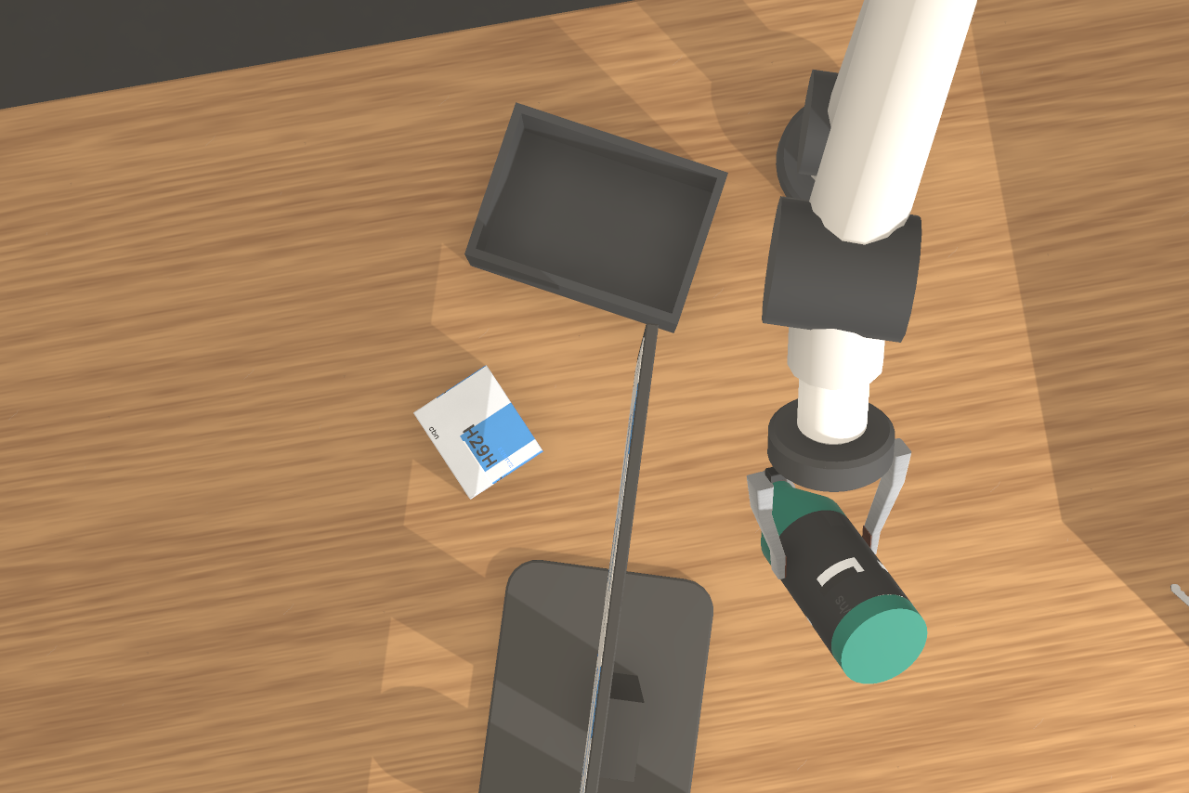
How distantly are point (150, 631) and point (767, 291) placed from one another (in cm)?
71.0

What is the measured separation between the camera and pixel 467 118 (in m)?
1.923

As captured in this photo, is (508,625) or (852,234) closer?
(852,234)

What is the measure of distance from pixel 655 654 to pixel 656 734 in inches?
2.56

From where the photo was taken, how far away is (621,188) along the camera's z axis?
1.917 metres

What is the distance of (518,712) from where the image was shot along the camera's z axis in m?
1.889

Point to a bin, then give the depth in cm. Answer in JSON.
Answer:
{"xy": [594, 217], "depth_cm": 191.5}

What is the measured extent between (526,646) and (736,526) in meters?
0.197

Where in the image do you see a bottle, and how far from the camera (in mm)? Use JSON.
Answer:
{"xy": [844, 588], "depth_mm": 1512}

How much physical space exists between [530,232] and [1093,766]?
2.074 feet

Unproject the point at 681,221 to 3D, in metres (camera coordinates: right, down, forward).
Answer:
(0.071, -0.144, 1.915)

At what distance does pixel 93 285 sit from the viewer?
1.916 meters

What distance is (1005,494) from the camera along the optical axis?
190.7 cm

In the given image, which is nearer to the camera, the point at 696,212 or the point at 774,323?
the point at 774,323

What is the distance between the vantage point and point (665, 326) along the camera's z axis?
6.150 feet

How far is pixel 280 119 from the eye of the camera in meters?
1.923

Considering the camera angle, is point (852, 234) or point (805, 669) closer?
point (852, 234)

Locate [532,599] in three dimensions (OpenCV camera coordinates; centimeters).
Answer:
(-5.0, 16.5, 189.3)

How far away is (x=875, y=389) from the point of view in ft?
6.270
